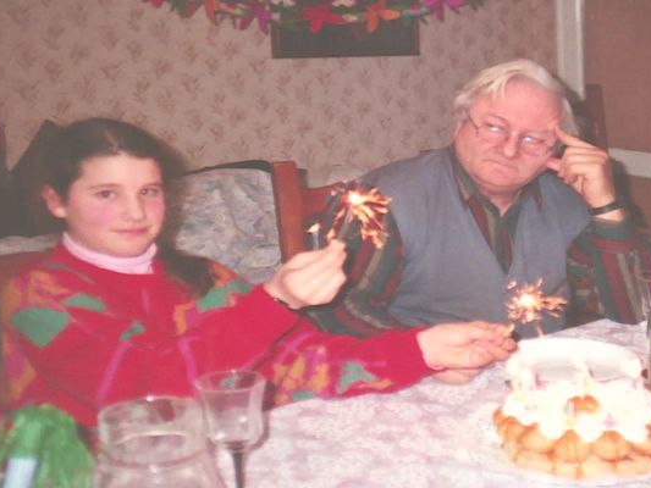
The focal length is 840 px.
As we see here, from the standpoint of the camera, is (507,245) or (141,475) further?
(507,245)

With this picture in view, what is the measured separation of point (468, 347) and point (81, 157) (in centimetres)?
66

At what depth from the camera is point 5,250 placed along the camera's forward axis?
2191 millimetres

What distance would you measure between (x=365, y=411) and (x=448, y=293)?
705 mm

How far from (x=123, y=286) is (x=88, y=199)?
0.15 m

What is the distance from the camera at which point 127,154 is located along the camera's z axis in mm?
1307

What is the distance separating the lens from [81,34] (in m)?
3.17

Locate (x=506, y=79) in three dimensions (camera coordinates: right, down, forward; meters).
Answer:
(0.38, -0.35, 1.78)

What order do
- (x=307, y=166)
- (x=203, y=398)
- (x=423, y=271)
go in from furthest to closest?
1. (x=307, y=166)
2. (x=423, y=271)
3. (x=203, y=398)

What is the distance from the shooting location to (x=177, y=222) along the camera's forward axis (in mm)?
2438

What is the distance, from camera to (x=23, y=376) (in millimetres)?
1274

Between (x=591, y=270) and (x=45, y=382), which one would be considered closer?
(x=45, y=382)

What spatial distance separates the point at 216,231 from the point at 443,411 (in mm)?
1489

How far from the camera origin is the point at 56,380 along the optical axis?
48.5 inches

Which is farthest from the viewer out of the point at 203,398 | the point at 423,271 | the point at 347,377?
the point at 423,271

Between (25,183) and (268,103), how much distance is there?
133cm

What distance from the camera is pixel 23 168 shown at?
2682mm

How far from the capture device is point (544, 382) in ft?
3.90

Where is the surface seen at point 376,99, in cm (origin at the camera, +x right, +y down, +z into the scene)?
(23, -66, 384)

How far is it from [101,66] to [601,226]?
2147 mm

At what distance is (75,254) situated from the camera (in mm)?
1310

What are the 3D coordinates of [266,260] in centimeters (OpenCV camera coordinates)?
(-18, 5, 257)
